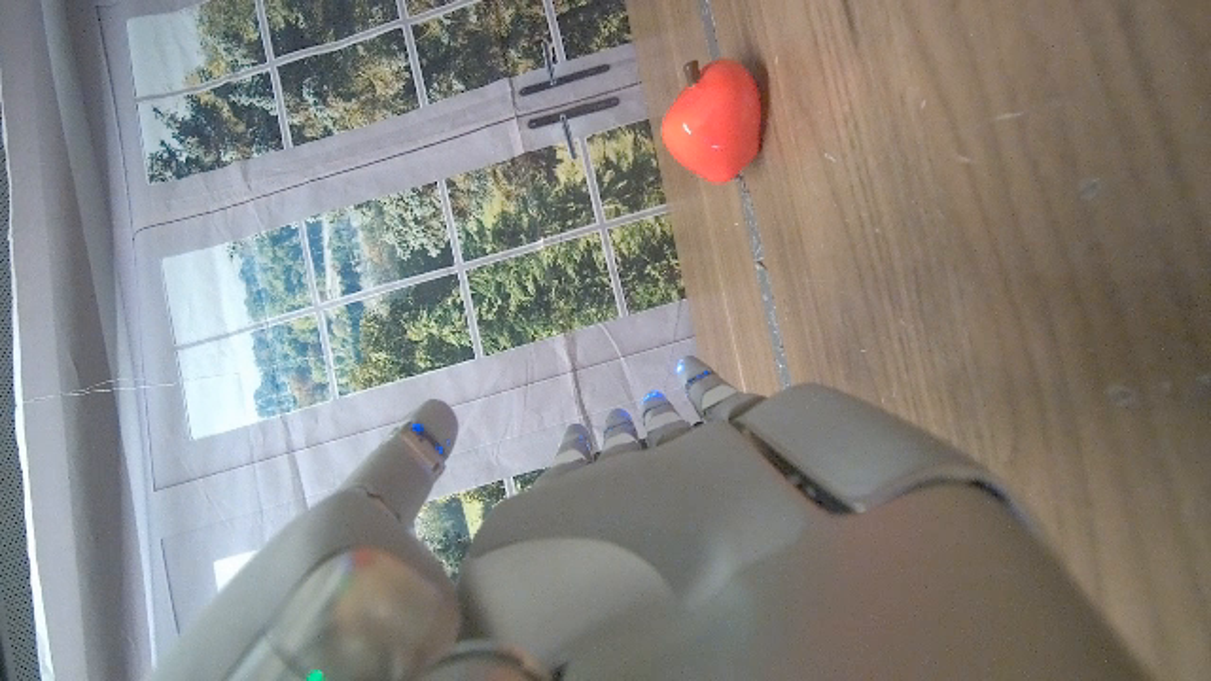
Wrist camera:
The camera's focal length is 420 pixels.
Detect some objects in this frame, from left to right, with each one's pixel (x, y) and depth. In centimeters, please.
1. window print curtain: [337, 218]; 57.3 cm
2. red toy apple: [712, 127]; 24.1 cm

